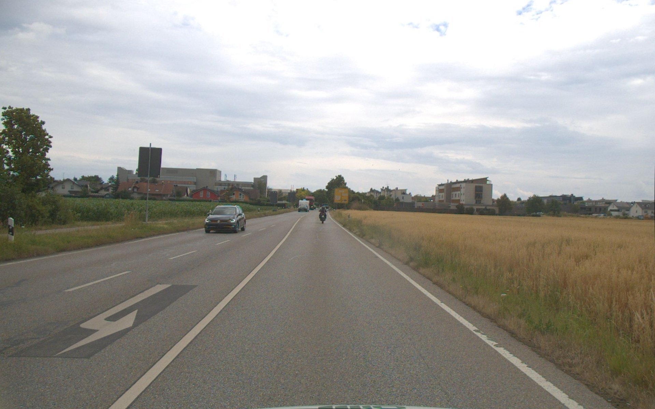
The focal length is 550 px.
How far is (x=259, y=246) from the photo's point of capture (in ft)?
70.8

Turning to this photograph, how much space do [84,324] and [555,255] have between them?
360 inches

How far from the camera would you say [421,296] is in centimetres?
1002

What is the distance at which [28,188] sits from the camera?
107 ft

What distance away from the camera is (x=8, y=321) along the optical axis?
7.24 metres

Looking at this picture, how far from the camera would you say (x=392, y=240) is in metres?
25.3

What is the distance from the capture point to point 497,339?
22.0 feet

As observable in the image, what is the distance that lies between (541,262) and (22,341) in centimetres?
909

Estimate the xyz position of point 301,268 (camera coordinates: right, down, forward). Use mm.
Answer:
(-804, 1657, 14133)

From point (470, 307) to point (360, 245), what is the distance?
1493cm

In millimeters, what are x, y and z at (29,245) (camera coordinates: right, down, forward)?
(-9510, 1314, 17265)

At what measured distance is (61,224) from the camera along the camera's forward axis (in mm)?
32584

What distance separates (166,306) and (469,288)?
5311 millimetres

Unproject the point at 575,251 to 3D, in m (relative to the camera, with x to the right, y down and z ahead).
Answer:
(4.84, 0.95, 11.00)

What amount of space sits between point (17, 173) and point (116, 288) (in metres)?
26.3

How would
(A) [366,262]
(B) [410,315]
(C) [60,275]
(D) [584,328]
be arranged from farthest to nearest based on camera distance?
(A) [366,262] > (C) [60,275] > (B) [410,315] > (D) [584,328]

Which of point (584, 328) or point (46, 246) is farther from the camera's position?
point (46, 246)

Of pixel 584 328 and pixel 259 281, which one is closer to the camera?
pixel 584 328

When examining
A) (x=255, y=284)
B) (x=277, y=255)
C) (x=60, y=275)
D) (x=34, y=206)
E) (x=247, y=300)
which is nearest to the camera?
(x=247, y=300)

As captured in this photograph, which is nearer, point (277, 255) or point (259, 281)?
point (259, 281)

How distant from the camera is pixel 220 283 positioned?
1110 cm

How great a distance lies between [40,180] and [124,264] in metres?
21.7

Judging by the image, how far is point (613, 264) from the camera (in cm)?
923
